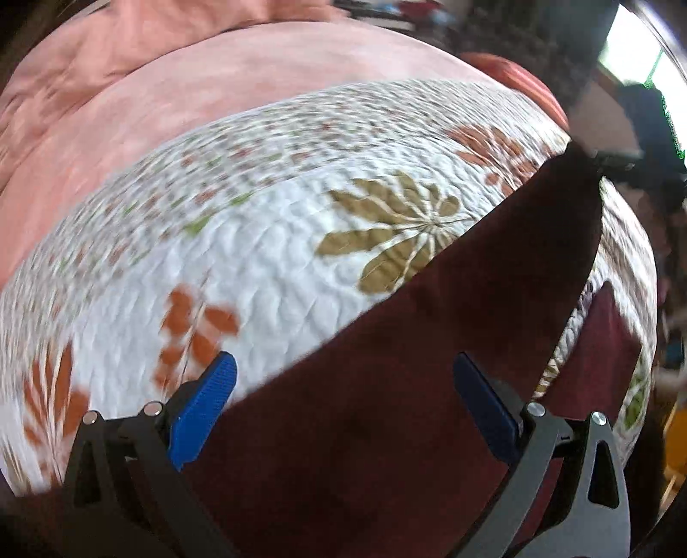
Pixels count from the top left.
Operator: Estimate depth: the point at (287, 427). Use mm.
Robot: 148 millimetres, roughly.
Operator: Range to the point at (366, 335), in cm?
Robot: Roughly 18 centimetres.
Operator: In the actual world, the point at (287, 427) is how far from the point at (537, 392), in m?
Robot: approx 0.20 metres
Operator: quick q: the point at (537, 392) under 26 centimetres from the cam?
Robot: yes
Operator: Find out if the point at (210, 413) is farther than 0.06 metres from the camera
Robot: yes
